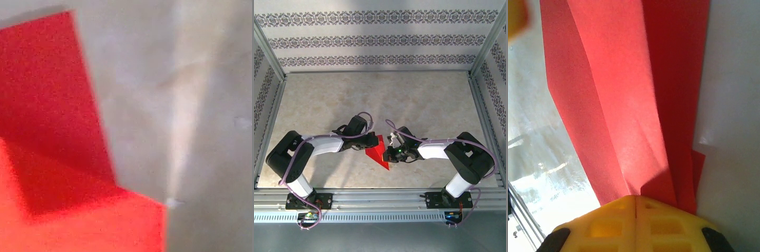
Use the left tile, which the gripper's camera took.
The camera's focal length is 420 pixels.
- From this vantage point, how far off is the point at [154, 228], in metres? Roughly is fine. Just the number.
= 0.15
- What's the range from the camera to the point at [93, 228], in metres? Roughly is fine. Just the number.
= 0.13
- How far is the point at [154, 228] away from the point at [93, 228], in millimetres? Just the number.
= 29
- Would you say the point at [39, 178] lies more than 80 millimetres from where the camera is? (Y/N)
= Y
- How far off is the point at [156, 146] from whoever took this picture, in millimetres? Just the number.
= 147
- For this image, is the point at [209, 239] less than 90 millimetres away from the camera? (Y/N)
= N
